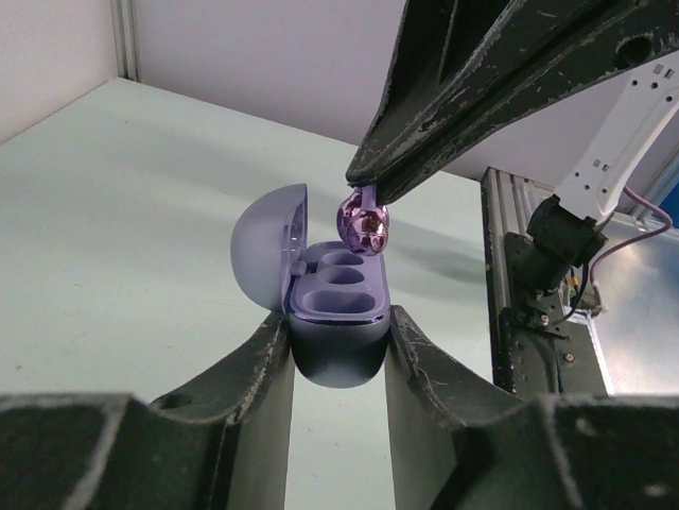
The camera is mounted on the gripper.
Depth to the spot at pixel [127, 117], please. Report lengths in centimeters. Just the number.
75.8
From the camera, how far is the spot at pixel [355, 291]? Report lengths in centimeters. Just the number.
12.5
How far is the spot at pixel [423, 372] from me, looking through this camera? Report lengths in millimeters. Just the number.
89
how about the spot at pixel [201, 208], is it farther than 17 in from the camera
Yes
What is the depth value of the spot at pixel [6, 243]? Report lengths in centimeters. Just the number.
51.4
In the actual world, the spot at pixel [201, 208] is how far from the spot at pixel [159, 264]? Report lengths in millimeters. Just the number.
117
